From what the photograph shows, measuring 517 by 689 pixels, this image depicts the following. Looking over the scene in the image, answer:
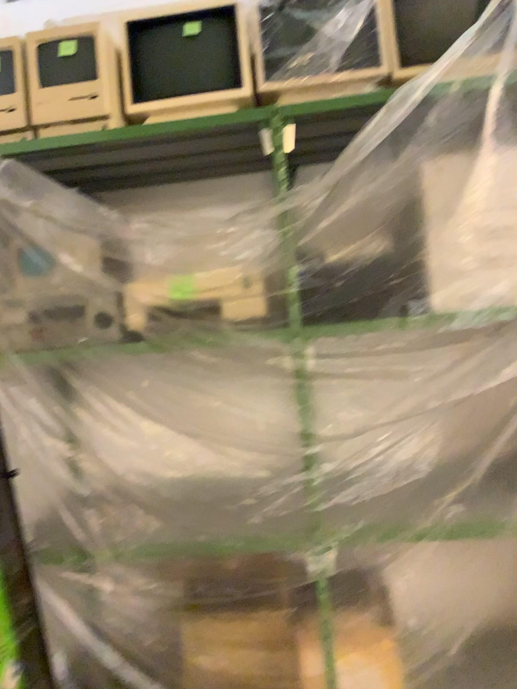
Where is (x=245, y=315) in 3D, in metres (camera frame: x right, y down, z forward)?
(-0.04, -0.07, 1.76)

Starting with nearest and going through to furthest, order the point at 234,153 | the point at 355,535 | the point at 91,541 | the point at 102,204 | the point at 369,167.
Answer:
the point at 369,167 < the point at 355,535 < the point at 91,541 < the point at 102,204 < the point at 234,153

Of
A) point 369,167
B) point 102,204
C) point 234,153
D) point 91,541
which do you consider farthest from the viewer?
point 234,153

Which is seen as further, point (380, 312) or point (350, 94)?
point (350, 94)

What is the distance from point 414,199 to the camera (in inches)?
65.5

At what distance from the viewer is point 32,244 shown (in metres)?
1.80

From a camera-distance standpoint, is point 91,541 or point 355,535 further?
point 91,541

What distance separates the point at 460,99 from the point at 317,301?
69 cm

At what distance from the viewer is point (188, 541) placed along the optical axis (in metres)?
1.83

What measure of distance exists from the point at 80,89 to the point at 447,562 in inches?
70.8

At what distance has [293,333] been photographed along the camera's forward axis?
1.69m

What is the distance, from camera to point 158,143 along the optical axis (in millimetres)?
2172

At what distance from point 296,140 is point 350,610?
1.49m

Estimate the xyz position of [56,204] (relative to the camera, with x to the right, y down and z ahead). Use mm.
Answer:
(-608, -401, 1739)

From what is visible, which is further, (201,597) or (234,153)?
(234,153)

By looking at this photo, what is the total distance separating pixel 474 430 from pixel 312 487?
1.66 ft

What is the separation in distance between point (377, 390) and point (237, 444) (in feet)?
1.49

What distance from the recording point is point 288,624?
1782 mm

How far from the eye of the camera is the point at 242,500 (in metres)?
1.78

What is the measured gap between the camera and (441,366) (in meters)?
1.67

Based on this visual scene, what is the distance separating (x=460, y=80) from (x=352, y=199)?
1.54ft

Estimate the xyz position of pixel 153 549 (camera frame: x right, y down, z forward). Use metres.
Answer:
(-0.33, 0.68, 1.84)

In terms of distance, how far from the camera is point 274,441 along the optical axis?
1.73 metres
